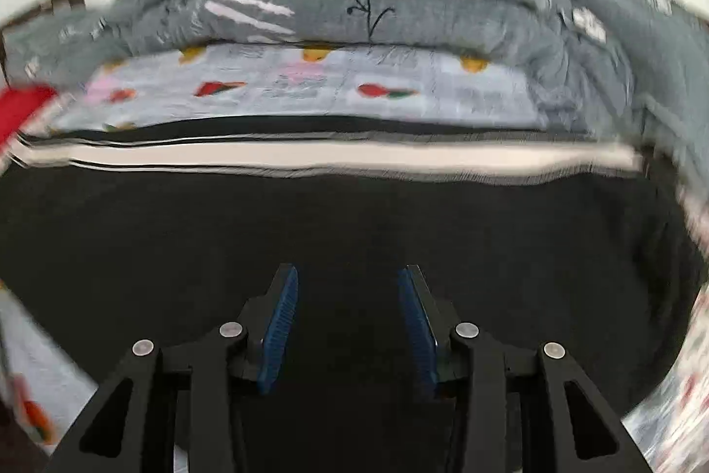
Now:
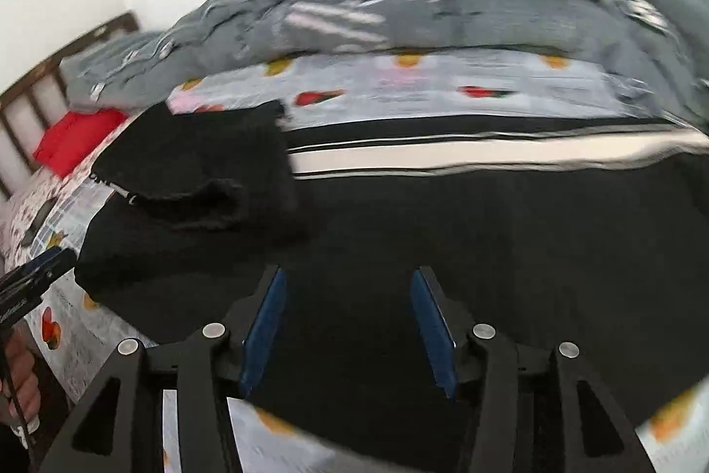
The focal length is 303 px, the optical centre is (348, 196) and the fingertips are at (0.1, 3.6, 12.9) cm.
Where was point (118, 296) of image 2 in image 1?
[22, 279]
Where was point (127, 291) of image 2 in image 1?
[33, 275]
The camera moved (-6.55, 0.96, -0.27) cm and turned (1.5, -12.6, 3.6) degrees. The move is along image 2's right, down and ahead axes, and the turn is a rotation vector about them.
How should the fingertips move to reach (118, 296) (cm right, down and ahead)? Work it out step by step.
In image 1: (22, 279)
Lens distortion: too large to triangulate
Depth by eye ≈ 20.7 cm
Right of the camera ≈ -21.2 cm
Down from the camera ≈ 9.1 cm
From the fingertips = (right, down, depth) - fingertips = (-21.2, 9.1, 20.7) - (0.1, 3.6, 12.9) = (-21.3, 5.5, 7.8) cm
If I closed now, would that point be between the fingertips? no
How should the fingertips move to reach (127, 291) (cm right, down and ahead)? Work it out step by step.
In image 1: (33, 275)
Lens distortion: too large to triangulate
Depth by eye ≈ 20.8 cm
Right of the camera ≈ -19.9 cm
Down from the camera ≈ 8.5 cm
From the fingertips = (right, down, depth) - fingertips = (-19.9, 8.5, 20.8) - (0.1, 3.6, 12.9) = (-20.0, 4.9, 7.9) cm
If I closed now, would that point be between the fingertips? no
